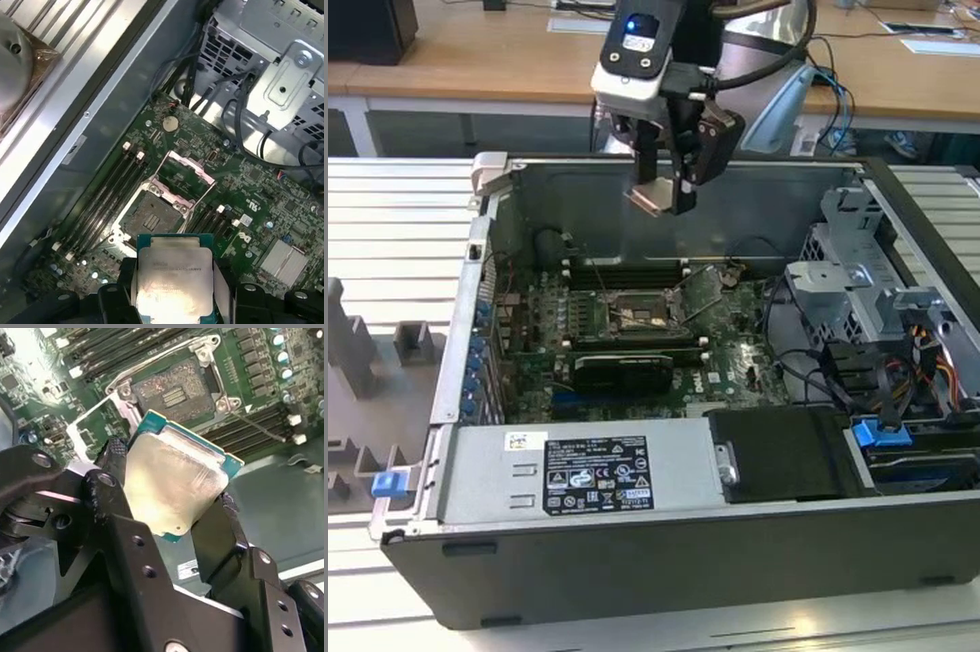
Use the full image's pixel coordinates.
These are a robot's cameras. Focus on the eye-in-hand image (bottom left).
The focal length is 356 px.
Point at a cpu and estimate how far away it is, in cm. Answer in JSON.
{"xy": [173, 480], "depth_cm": 14.4}
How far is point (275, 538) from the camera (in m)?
0.26
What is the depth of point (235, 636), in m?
0.08
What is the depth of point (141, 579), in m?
0.07
